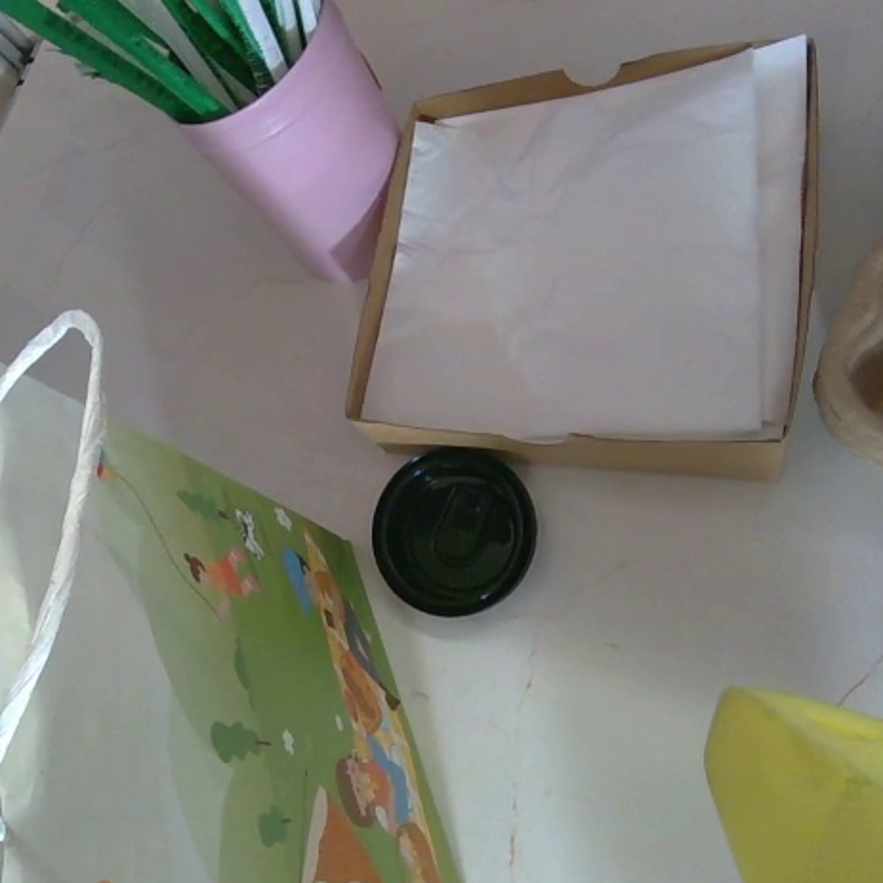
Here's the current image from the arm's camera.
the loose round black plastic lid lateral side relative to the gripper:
right
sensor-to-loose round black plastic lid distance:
409 mm
